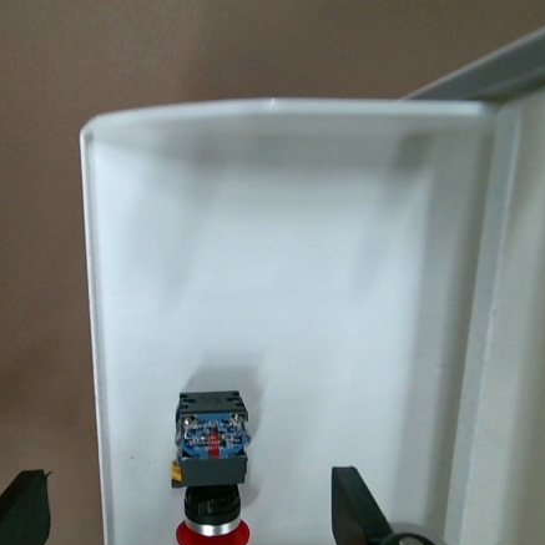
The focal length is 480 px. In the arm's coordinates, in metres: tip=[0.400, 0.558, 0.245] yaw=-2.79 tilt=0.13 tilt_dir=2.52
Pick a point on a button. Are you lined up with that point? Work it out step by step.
Button: at (213, 479)
Where the gripper would land: (185, 372)
Error right in the image ≈ 0.012 m
Error up in the image ≈ -0.046 m
Image right, in the arm's axes = (cos(yaw), sin(yaw)) = (cos(-2.79), sin(-2.79)) = (-0.939, -0.344)
Image up, in the arm's axes = (-sin(yaw), cos(yaw)) = (0.344, -0.939)
Move = error right · image right + error up · image up = 0.012 · (-0.939, -0.344) + (-0.046) · (0.344, -0.939) = (-0.027, 0.039) m
Target = tip + move = (0.400, 0.558) + (-0.027, 0.039) = (0.373, 0.597) m
Length of the move = √((-0.027)² + 0.039²) = 0.047 m
Lined up (within 0.02 m)? 0.047 ≥ 0.02, so no
